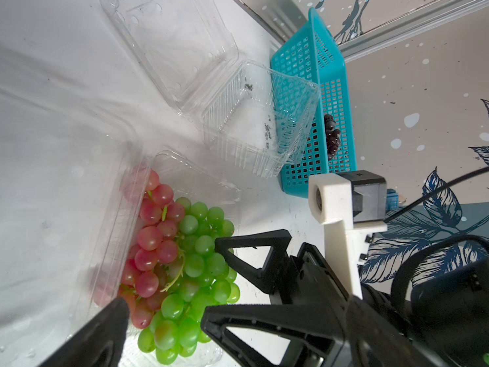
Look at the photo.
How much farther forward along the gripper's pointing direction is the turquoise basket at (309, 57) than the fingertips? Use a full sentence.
Projected onto the approach axis, the distance from the fingertips to the turquoise basket at (309, 57) comes to 38.6 centimetres.
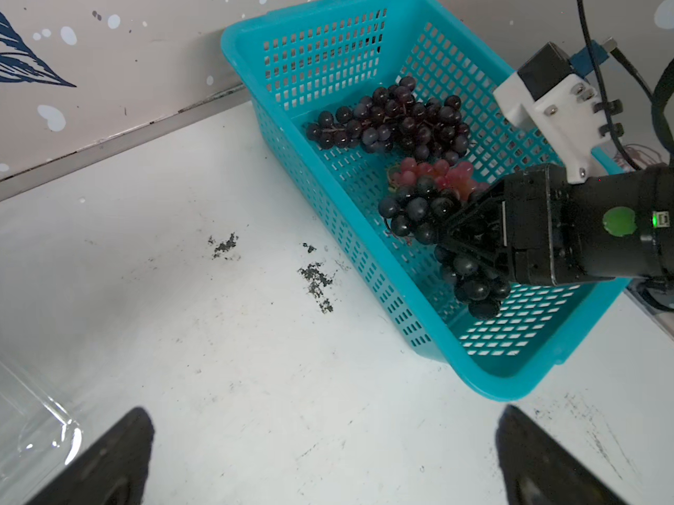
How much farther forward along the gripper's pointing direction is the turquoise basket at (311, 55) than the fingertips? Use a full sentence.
Projected onto the approach axis, the distance from the fingertips to the turquoise basket at (311, 55) comes to 35.4 centimetres.
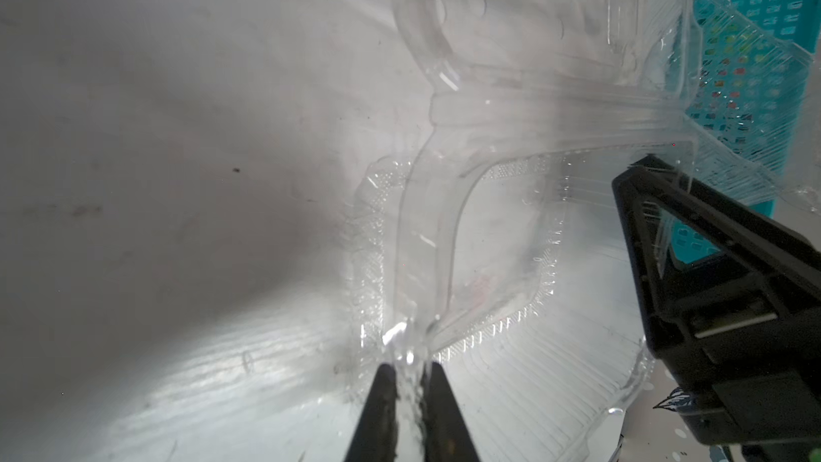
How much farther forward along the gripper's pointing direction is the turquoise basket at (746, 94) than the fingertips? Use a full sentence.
Projected onto the approach axis, the distance from the fingertips to the turquoise basket at (746, 94) comes to 26.2 centimetres.
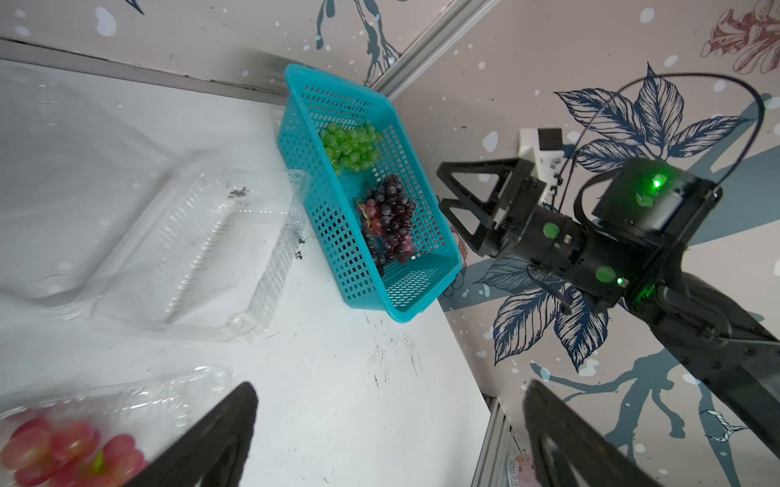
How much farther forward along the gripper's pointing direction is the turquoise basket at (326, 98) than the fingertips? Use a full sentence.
Projected onto the approach axis, the distance from the fingertips to the turquoise basket at (326, 98) comes to 42.1 centimetres.
